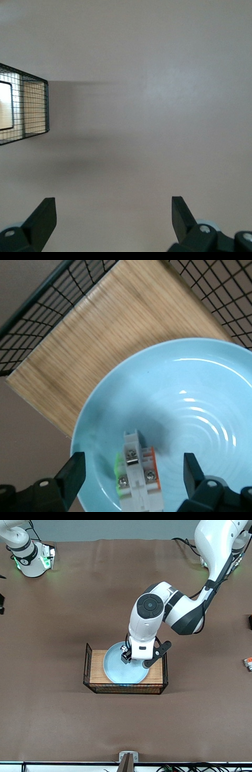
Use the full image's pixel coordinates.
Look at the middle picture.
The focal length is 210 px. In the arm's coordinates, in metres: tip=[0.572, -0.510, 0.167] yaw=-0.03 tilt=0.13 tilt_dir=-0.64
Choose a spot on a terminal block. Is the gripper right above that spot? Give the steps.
Terminal block: pixel (137, 477)
Going straight down, the gripper lands at: (134, 467)
Error right in the image ≈ 0.001 m
Error up in the image ≈ 0.007 m (as if seen from straight overhead; perspective puts the point's pixel below the landing spot)
Image right, in the arm's axes = (cos(yaw), sin(yaw)) = (cos(-0.03), sin(-0.03)) = (1.000, -0.030)
Image up, in the arm's axes = (-sin(yaw), cos(yaw)) = (0.030, 1.000)
Move = error right × image right + error up × image up = 0.001 × (1.000, -0.030) + 0.007 × (0.030, 1.000) = (0.001, 0.007) m
New position = tip + move = (0.572, -0.510) + (0.001, 0.007) = (0.573, -0.503) m
Distance to move = √(0.001² + 0.007²) = 0.007 m
Lined up (within 0.02 m)? 0.007 < 0.02, so yes
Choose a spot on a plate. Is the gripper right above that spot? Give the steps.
Plate: pixel (214, 409)
Going straight down, the gripper lands at: (134, 467)
Error right in the image ≈ 0.068 m
Error up in the image ≈ 0.043 m
Image right, in the arm's axes = (cos(yaw), sin(yaw)) = (cos(-0.03), sin(-0.03)) = (1.000, -0.030)
Image up, in the arm's axes = (-sin(yaw), cos(yaw)) = (0.030, 1.000)
Move = error right × image right + error up × image up = 0.068 × (1.000, -0.030) + 0.043 × (0.030, 1.000) = (0.069, 0.041) m
New position = tip + move = (0.572, -0.510) + (0.069, 0.041) = (0.641, -0.469) m
Distance to move = √(0.069² + 0.041²) = 0.080 m
Lined up (within 0.02 m)? 0.080 ≥ 0.02, so no
